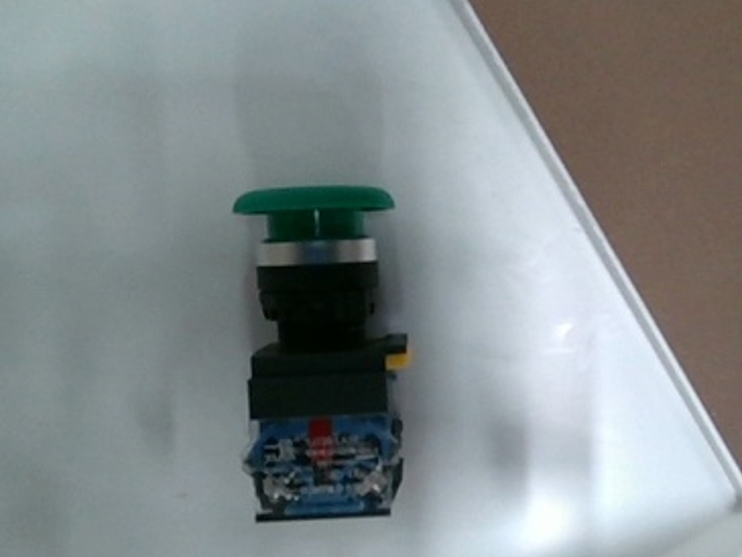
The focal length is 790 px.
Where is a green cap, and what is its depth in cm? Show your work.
Location: (303, 214)
Endpoints: (313, 186), (315, 238)
Apparent size = sqrt((315 - 313)**2 + (238 - 186)**2) = 52 px
Real size ~ 1.3 cm
Depth = focal length * real size / apparent size = 790 * 1.3 / 52 = 19.8 cm
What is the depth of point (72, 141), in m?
0.211
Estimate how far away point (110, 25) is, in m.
0.209
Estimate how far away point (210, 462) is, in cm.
21.5
